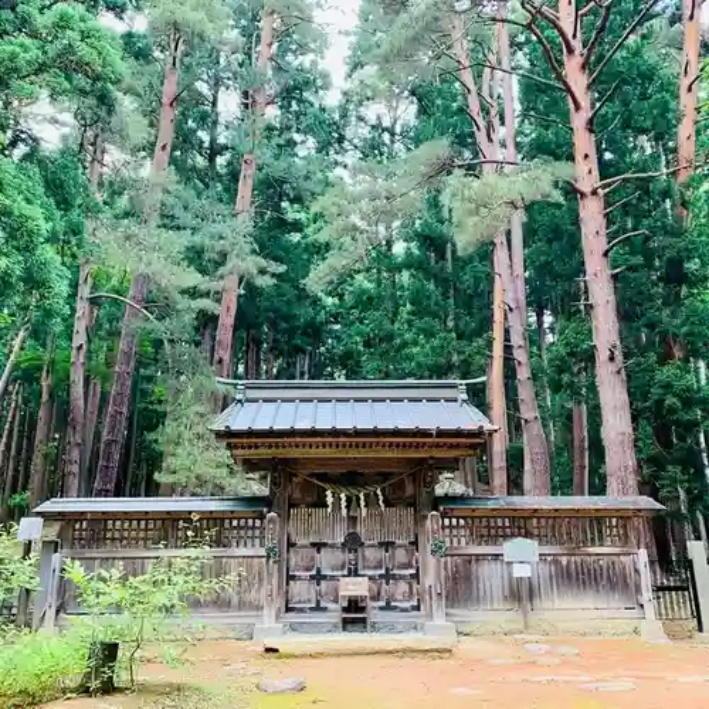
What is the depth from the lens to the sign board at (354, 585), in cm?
709.4
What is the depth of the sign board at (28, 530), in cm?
725.4
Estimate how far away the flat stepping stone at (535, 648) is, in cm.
652.5
